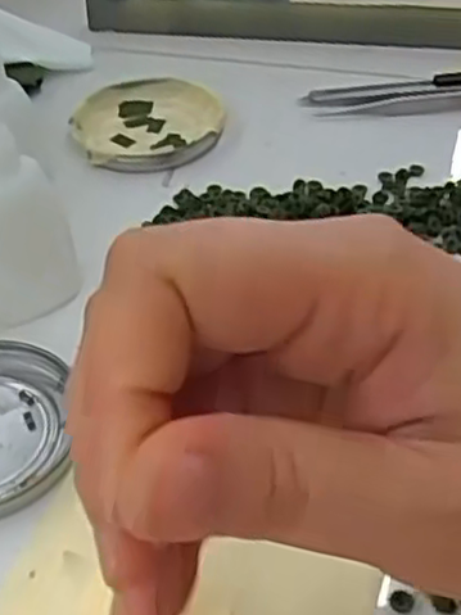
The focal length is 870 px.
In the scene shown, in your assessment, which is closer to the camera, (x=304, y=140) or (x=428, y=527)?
(x=428, y=527)

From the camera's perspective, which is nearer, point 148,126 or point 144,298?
point 144,298

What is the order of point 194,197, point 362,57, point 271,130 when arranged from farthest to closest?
point 362,57
point 271,130
point 194,197

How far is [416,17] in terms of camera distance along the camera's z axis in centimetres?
51.4

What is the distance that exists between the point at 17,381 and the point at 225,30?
30.5cm

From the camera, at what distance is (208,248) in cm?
13.7

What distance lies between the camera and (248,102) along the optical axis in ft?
1.580

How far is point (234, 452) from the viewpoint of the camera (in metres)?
0.134

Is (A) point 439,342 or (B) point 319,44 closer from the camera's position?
(A) point 439,342

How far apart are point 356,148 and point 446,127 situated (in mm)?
52

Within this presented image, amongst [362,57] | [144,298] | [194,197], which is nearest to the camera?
[144,298]

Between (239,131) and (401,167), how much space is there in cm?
8.7

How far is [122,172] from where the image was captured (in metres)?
0.432

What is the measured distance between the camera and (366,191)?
0.417 metres

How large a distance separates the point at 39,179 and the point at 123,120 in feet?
0.496

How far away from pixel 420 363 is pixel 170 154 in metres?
0.311

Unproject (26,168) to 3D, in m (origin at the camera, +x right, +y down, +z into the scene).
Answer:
(-0.078, -0.053, 0.332)

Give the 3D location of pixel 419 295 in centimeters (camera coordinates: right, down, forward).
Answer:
(3.1, -0.2, 14.6)

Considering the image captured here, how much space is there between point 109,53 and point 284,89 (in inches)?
4.73

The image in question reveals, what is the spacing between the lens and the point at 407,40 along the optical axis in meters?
0.528

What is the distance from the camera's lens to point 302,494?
0.136m

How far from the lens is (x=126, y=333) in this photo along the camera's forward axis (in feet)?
0.448

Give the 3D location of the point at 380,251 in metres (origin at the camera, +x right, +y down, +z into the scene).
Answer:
(0.025, -0.009, 0.147)
